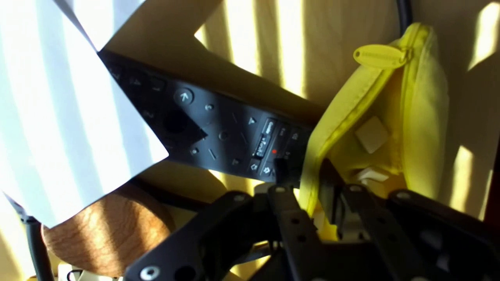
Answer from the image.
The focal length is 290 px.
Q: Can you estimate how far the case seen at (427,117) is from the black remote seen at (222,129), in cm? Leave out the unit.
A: 11
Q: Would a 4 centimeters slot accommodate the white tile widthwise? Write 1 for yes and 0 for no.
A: 1
